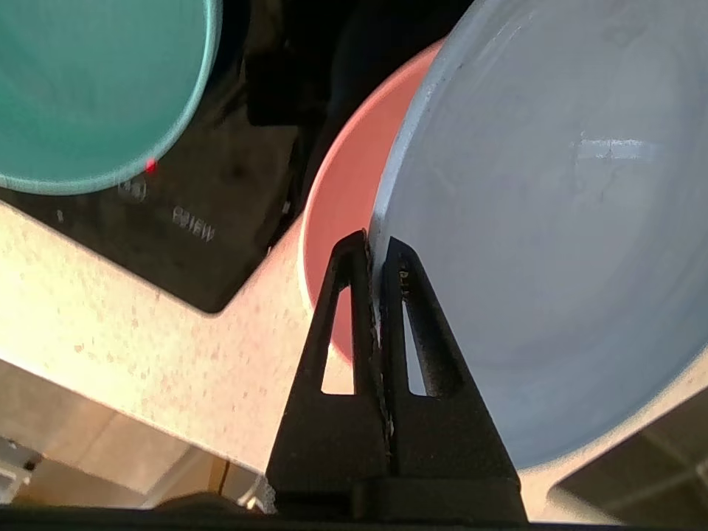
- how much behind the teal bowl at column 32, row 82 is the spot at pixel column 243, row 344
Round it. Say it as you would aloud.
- four inches
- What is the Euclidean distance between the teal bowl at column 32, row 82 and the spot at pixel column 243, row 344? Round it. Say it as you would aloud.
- six inches
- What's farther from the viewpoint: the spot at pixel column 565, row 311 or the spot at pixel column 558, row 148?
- the spot at pixel column 565, row 311
